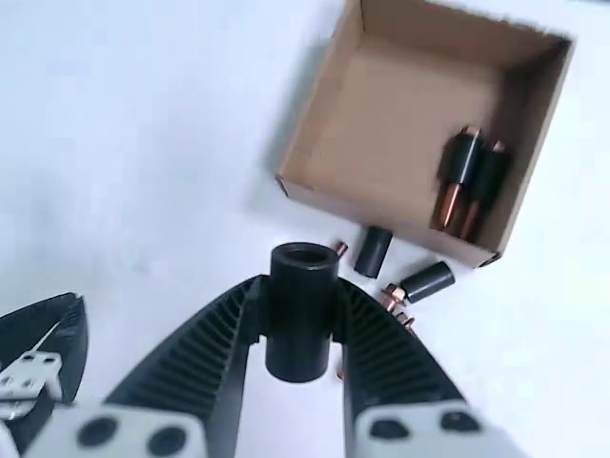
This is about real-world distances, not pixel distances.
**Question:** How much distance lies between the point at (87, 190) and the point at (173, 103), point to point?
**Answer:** ~10.0 centimetres

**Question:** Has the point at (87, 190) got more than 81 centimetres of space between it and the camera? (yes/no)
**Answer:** No

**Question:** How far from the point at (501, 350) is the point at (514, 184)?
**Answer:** Estimated: 11.1 centimetres.

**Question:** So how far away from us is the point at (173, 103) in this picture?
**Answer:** 35.4 centimetres from the camera.

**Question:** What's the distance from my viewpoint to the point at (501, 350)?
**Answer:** It's 28.8 centimetres away.

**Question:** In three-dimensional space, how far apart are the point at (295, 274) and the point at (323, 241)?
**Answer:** That's roughly 19.1 centimetres.

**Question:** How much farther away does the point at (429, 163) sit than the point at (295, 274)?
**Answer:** Estimated 19.0 centimetres.

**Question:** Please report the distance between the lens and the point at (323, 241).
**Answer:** Close to 31.7 centimetres.

